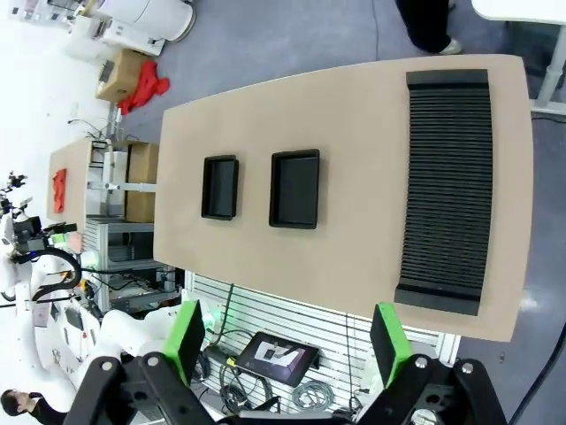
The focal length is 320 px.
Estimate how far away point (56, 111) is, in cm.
269.8
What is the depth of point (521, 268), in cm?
49.0
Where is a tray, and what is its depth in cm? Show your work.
Pixel: (294, 205)
Endpoints: (292, 228), (296, 151)
Apparent size = √((296 - 292)² + (228 - 151)²) = 77 px
Physical size ≈ 19.1 cm
Depth = focal length · physical size / apparent size = 320 · 19.1 / 77 = 79.4 cm
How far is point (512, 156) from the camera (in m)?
0.497
